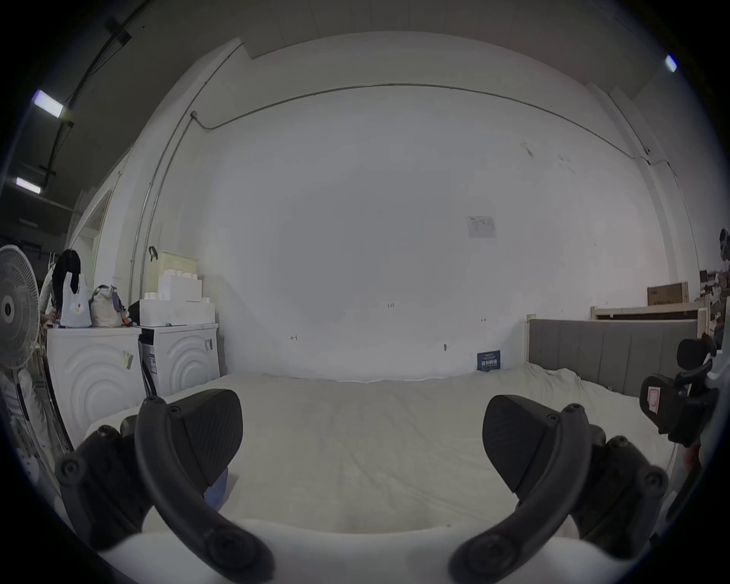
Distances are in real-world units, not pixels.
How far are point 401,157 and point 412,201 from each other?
1.292 ft

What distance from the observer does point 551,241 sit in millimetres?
1242

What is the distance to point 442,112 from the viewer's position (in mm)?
1415

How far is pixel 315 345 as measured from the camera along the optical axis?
1345 mm

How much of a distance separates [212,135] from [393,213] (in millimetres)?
2432

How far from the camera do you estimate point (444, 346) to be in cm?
127.1

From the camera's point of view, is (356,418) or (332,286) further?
(332,286)

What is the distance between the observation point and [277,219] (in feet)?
4.780

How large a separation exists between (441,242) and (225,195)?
183.8 cm

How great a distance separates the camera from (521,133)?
132.6cm

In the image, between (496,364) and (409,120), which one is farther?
(409,120)

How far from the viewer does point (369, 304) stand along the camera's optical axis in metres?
1.340

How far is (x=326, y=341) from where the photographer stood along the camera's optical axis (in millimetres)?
1341

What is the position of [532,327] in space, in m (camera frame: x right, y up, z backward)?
(1.064, -0.223, -1.094)

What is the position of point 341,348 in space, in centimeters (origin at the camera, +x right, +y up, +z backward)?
(-14.8, -35.1, -132.7)

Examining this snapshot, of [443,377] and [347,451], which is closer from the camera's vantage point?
[347,451]

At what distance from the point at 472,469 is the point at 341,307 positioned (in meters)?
1.119

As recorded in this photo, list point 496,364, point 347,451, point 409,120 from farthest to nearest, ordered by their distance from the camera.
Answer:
point 409,120 → point 496,364 → point 347,451

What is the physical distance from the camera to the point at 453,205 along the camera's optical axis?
1.339m

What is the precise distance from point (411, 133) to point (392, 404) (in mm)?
1885

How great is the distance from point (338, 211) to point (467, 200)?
0.911m

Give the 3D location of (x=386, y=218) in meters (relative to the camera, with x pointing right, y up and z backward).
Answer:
(0.142, 0.493, -1.377)

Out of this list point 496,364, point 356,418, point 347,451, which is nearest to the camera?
point 347,451
